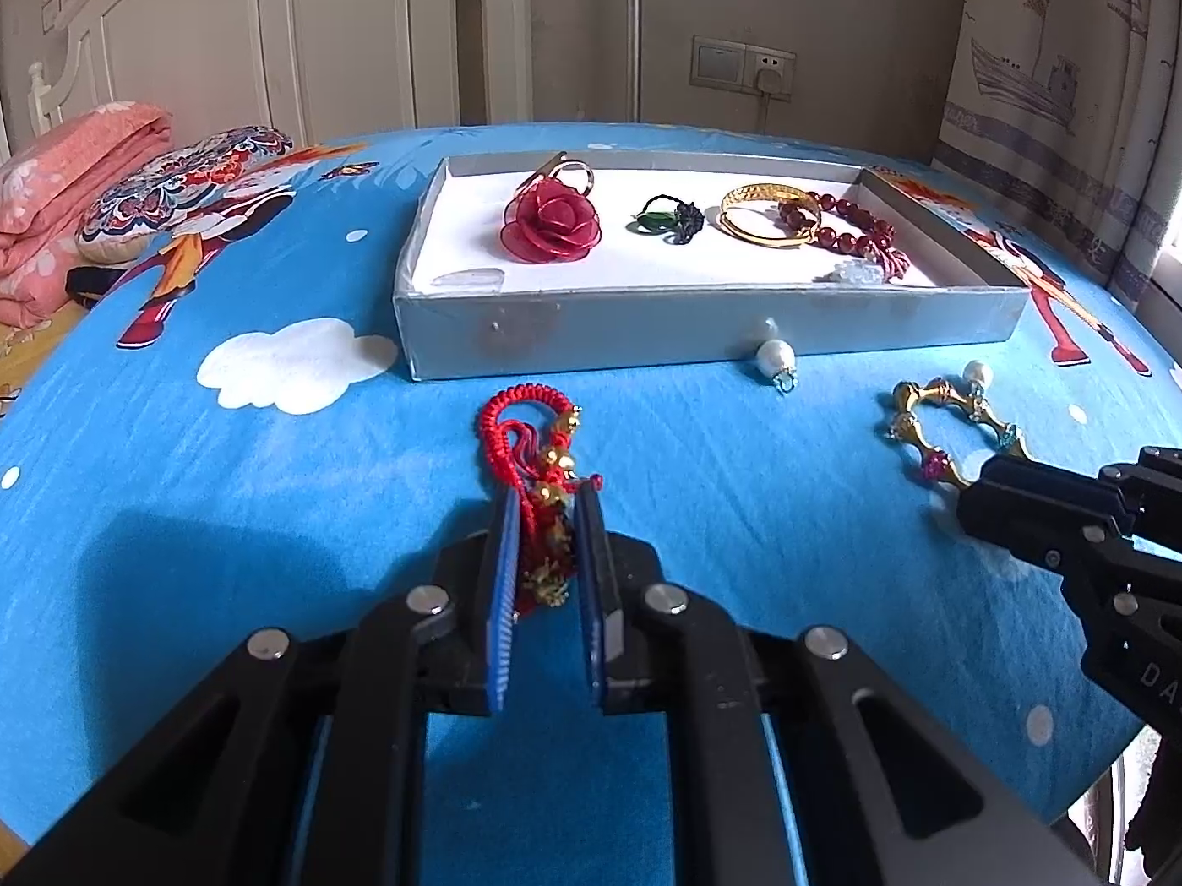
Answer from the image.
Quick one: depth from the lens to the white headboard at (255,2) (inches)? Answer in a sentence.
The distance between the lens and the white headboard at (255,2) is 26.7 in.
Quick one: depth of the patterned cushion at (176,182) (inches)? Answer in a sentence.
The distance between the lens and the patterned cushion at (176,182) is 20.2 in.
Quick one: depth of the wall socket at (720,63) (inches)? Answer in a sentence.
The distance between the lens and the wall socket at (720,63) is 27.8 in.
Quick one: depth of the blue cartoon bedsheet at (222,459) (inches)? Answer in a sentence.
The distance between the lens and the blue cartoon bedsheet at (222,459) is 5.7 in.
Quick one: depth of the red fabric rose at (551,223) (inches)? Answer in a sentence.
The distance between the lens and the red fabric rose at (551,223) is 8.9 in.
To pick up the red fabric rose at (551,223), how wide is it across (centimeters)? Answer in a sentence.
The breadth of the red fabric rose at (551,223) is about 4.2 cm.
